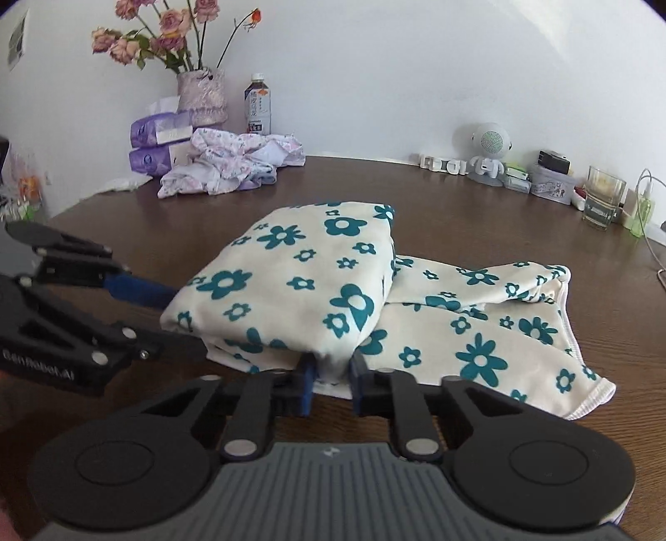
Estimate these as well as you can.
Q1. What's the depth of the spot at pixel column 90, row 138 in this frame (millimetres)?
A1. 883 mm

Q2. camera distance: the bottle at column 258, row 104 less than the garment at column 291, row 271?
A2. No

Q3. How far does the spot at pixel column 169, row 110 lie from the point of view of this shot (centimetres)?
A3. 53.7 cm

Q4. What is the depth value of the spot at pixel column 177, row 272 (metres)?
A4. 0.269 m

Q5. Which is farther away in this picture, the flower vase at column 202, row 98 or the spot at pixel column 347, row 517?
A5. The flower vase at column 202, row 98

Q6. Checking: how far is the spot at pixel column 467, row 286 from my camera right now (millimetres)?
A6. 223 mm

